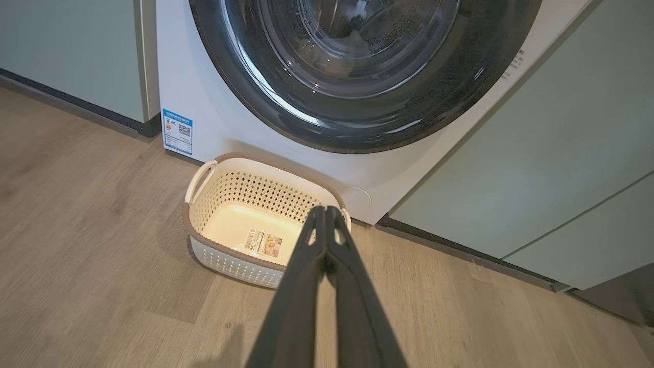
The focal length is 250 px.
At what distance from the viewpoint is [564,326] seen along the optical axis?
0.822 m

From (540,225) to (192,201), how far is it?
0.842 metres

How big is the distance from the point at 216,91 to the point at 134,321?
0.441 metres

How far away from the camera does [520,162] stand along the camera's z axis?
516mm

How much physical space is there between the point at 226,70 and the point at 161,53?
14.6cm

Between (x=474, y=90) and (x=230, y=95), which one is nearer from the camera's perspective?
(x=474, y=90)

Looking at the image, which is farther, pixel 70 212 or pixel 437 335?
pixel 437 335

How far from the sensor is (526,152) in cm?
49.7

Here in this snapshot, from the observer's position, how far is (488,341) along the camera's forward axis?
2.150 feet

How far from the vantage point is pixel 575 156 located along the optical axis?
19.27 inches

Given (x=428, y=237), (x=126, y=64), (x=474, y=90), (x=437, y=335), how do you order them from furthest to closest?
(x=428, y=237) > (x=437, y=335) > (x=126, y=64) > (x=474, y=90)

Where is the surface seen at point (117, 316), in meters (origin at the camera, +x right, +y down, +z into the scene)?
(-0.354, 0.234, 0.402)

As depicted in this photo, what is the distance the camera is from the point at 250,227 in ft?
1.967

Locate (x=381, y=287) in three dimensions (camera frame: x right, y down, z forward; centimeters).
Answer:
(14.0, 28.0, 63.4)

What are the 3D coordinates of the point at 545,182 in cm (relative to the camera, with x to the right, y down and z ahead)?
(49.3, 0.8, 54.4)

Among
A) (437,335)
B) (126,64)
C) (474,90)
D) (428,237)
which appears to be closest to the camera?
(474,90)

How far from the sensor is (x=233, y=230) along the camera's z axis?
57.8 centimetres

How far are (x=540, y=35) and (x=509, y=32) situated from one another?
3.03 inches

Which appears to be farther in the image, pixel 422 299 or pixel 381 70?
pixel 422 299

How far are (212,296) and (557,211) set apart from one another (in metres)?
0.826

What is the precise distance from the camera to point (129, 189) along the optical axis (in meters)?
0.563

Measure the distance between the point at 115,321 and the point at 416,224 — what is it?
688 millimetres

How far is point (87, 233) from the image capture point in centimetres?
47.1
